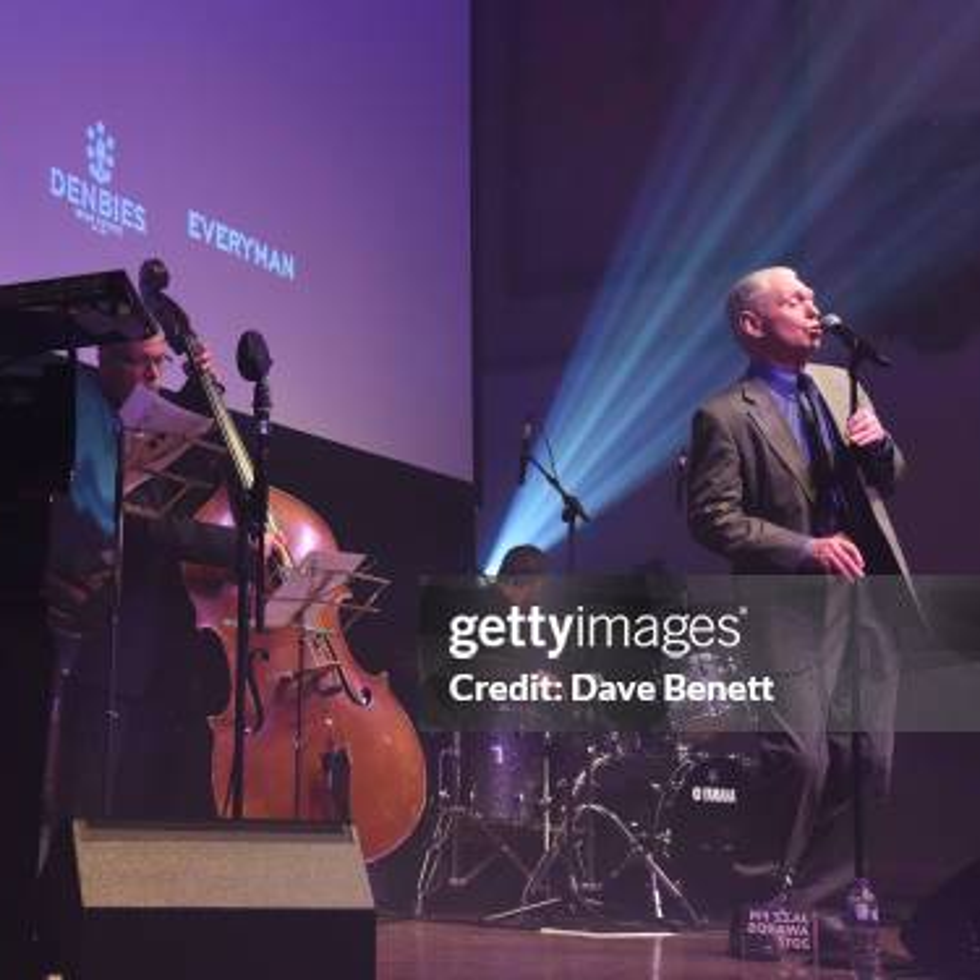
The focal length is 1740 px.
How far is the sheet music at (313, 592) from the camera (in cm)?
532.8
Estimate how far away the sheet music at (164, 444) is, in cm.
463.3
